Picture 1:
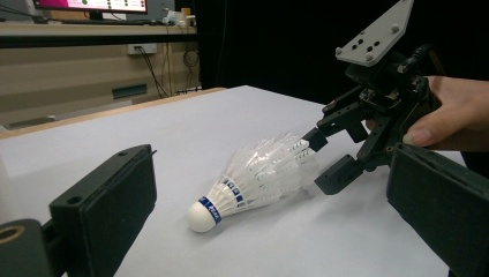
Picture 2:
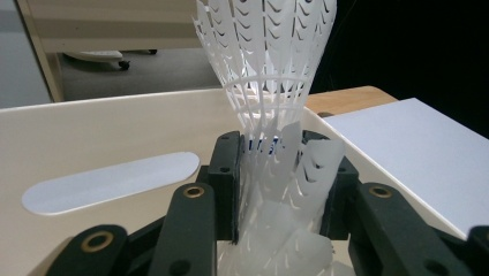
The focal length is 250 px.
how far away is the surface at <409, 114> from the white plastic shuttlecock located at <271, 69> 51 cm
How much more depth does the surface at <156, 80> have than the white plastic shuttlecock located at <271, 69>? 152 cm
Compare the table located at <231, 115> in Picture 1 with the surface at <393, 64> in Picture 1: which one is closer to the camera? the surface at <393, 64> in Picture 1
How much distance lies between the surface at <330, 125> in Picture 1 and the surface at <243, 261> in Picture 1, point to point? 17 cm
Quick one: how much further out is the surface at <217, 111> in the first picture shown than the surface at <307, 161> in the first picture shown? 25 cm
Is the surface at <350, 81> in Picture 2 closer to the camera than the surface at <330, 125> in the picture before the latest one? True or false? false
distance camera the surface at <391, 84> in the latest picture 130 cm
